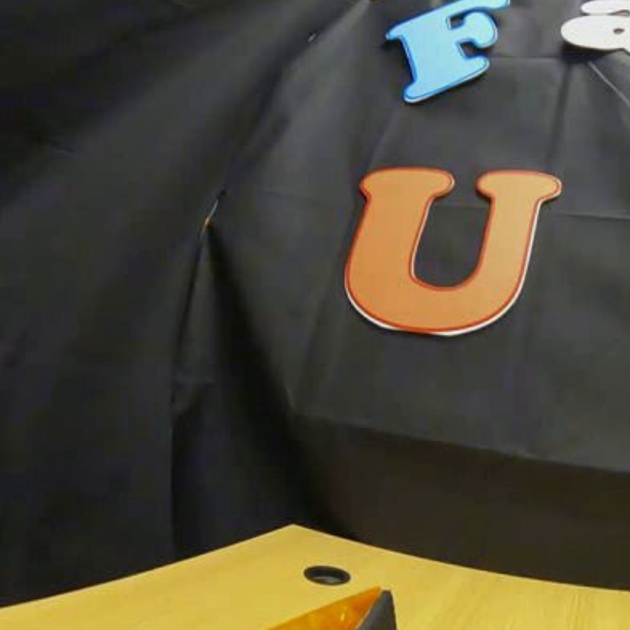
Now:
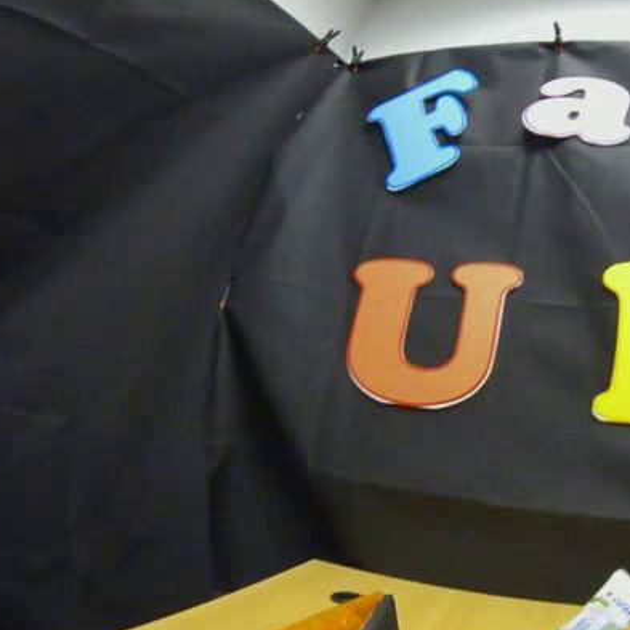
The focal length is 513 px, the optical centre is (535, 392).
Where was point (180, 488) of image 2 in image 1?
[149, 432]
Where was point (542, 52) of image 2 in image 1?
out of view
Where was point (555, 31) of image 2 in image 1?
out of view
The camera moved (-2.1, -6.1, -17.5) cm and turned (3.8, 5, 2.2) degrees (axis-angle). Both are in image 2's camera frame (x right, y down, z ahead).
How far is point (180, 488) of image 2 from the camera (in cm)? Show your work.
In image 1: (149, 432)
Lens distortion: too large to triangulate
Depth by eye ~ 77.1 cm
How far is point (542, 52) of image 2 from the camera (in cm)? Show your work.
In image 1: out of view, so can't triangulate
Depth by eye ~ 101.8 cm
